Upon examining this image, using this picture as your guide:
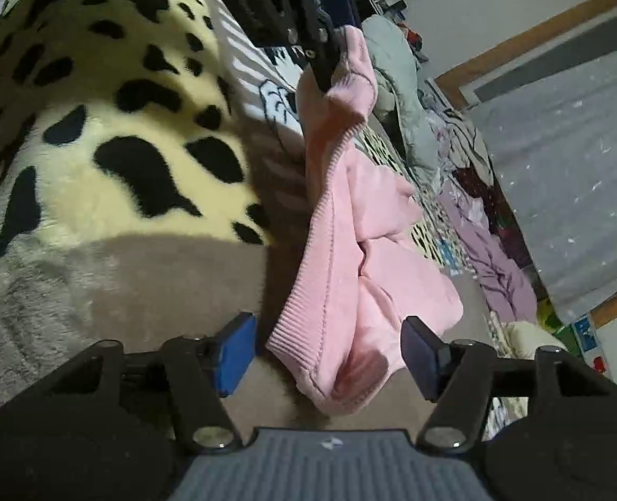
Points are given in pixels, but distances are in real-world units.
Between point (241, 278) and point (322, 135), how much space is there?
8.4 cm

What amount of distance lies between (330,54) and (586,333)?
1.941 metres

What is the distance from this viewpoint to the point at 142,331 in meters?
0.119

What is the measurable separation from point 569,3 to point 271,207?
251.6cm

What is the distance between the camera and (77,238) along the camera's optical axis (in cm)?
12.1

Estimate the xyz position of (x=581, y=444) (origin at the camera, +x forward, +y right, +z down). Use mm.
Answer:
(48, 44, 33)

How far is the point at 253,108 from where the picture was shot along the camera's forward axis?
0.252m

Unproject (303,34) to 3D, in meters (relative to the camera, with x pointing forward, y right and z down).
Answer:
(0.161, -0.003, -0.098)

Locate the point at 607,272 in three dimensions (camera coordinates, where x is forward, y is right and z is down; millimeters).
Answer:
(1438, 1370, 125)

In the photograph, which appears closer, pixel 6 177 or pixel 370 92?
pixel 6 177

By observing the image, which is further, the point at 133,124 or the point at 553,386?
the point at 133,124

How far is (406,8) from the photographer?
2.072 m

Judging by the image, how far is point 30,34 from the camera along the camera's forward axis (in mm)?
159

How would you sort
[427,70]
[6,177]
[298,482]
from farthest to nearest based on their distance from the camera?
1. [427,70]
2. [6,177]
3. [298,482]

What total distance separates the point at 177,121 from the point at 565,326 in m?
1.931

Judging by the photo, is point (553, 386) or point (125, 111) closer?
point (553, 386)

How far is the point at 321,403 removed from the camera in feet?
0.512

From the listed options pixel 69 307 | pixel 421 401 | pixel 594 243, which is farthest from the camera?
pixel 594 243

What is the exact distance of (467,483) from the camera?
0.153 feet

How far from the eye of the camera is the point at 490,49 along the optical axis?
184.5 centimetres

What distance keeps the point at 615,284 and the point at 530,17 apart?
1561 mm

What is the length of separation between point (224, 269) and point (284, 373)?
50mm

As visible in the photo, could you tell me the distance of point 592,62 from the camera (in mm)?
1499
